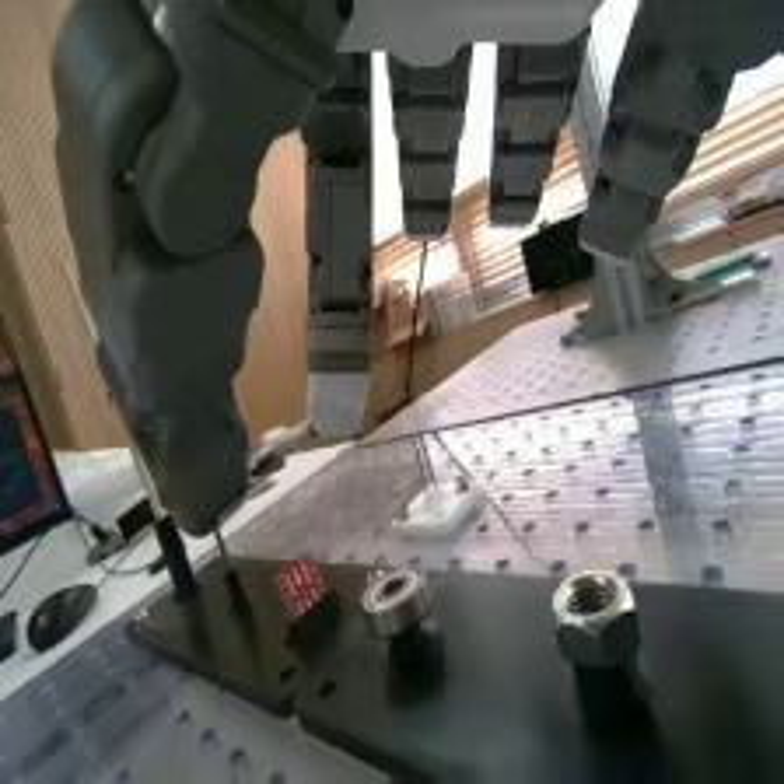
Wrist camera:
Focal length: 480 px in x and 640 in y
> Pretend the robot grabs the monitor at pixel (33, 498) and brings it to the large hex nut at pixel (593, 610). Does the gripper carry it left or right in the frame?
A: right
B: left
A
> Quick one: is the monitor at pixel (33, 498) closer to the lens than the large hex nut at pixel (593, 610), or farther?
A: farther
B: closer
A
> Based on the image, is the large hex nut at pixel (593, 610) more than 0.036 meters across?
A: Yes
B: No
B
